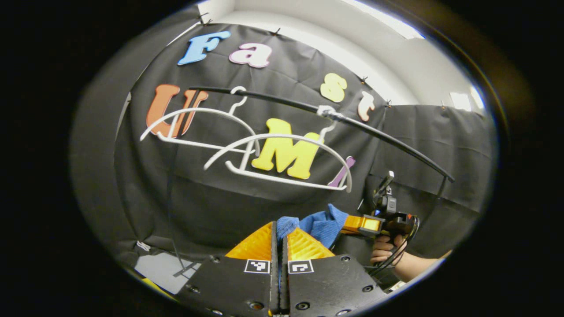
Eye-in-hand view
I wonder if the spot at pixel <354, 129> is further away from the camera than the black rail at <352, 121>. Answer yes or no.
yes
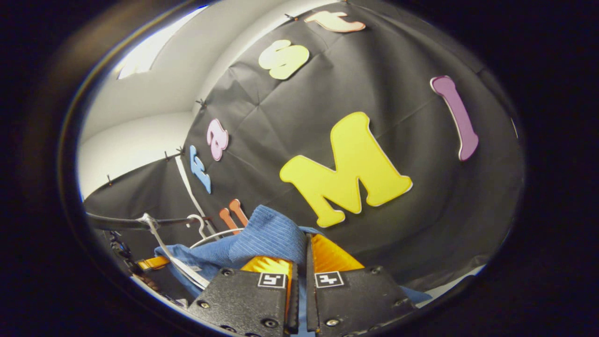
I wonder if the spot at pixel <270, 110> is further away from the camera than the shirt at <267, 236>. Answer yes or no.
yes
